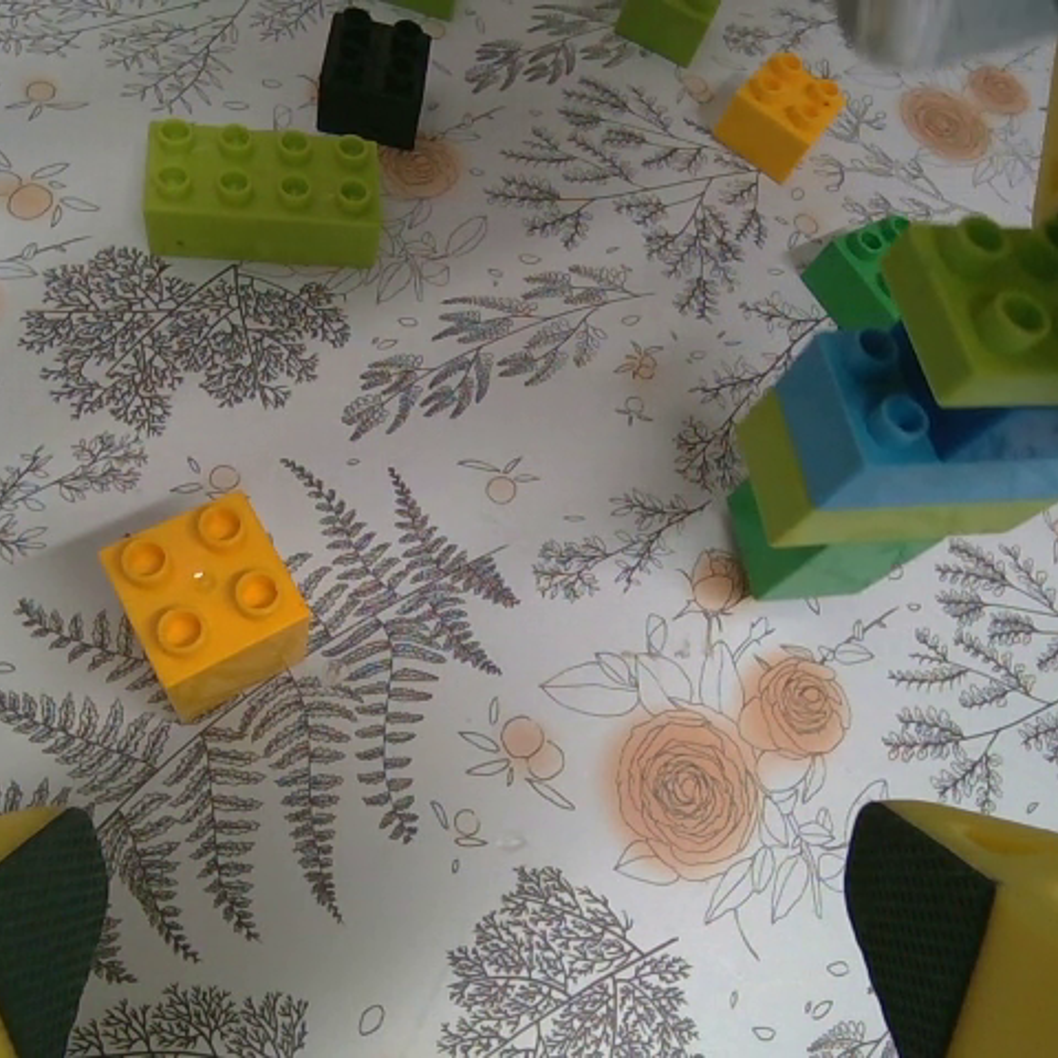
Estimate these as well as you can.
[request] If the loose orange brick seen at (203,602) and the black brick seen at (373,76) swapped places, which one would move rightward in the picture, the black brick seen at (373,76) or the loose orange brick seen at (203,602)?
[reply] The loose orange brick.
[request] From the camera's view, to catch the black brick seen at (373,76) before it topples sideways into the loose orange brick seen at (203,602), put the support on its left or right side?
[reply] Left.
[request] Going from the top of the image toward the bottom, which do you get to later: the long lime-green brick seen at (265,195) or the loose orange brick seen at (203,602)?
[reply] The loose orange brick.
